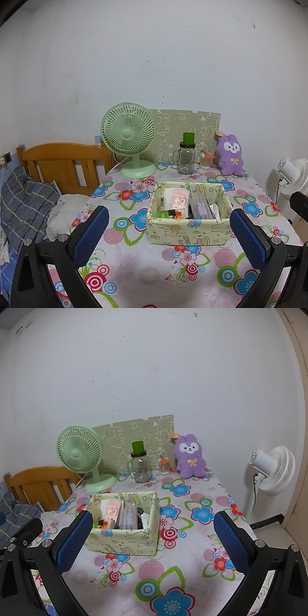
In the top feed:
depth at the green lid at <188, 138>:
61.7 centimetres
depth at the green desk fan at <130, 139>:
53.6 centimetres
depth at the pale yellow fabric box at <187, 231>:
27.2 centimetres
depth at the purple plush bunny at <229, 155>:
63.0 centimetres
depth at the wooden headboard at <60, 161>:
82.7 centimetres
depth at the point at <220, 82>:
63.1 centimetres
